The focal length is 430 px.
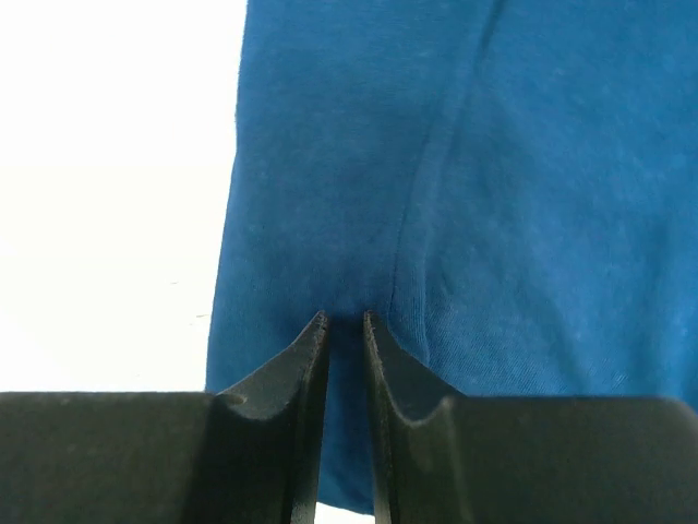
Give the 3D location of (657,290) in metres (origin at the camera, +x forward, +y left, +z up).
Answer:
(0.135, -0.098, -0.008)

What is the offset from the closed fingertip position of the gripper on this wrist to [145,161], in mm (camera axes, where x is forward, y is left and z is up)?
(5, 72, 57)

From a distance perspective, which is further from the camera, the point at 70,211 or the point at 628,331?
the point at 70,211

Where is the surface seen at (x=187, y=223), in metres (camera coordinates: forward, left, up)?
(0.157, 0.060, 0.016)

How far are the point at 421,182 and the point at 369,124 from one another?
0.082 feet

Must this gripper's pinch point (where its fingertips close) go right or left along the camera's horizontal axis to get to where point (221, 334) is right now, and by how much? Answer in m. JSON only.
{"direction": "left", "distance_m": 0.046}

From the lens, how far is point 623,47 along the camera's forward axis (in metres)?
0.122

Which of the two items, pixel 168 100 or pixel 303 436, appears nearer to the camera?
pixel 303 436

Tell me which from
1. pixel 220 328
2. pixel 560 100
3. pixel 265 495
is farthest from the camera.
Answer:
pixel 220 328

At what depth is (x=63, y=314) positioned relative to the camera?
179 mm

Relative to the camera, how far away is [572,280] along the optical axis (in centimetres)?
13.8

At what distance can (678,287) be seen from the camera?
0.134 meters

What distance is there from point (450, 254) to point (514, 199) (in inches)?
1.03

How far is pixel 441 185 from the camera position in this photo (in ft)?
0.450

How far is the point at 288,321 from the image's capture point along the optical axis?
15.4 centimetres

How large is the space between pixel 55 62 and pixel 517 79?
159 millimetres

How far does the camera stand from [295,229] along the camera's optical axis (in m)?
0.147

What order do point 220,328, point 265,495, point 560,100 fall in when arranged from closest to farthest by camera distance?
point 265,495 < point 560,100 < point 220,328

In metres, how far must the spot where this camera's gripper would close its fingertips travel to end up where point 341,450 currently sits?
0.048

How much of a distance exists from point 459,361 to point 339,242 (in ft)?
0.187

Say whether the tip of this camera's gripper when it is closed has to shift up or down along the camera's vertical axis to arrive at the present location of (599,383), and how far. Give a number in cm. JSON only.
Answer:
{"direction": "down", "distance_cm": 2.0}

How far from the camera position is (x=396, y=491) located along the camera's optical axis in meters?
0.062

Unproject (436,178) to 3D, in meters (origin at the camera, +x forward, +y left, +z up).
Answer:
(0.137, -0.028, 0.028)

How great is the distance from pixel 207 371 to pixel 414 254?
0.090m

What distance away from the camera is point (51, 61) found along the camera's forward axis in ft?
0.497

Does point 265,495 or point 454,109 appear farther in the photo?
point 454,109

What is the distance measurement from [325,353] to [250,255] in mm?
51
